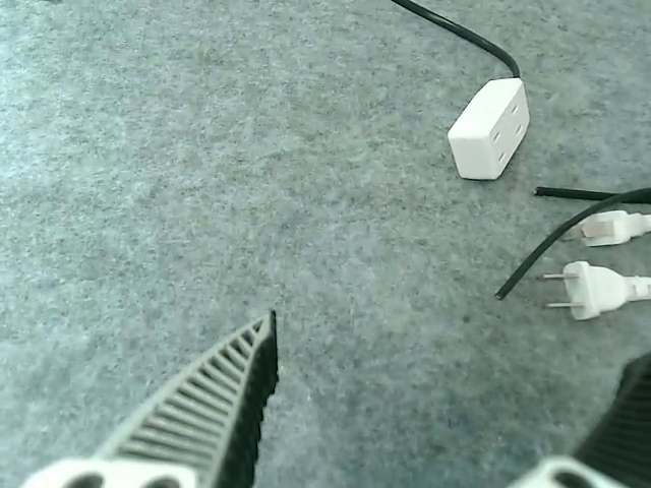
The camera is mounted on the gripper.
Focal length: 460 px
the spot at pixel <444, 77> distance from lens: 8.9 inches
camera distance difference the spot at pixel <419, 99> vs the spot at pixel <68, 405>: 2.0 inches
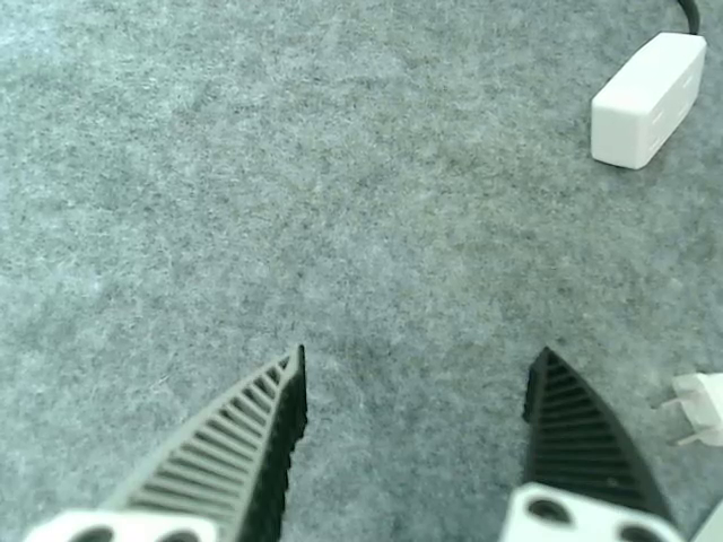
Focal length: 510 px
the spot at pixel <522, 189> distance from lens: 7.3 inches
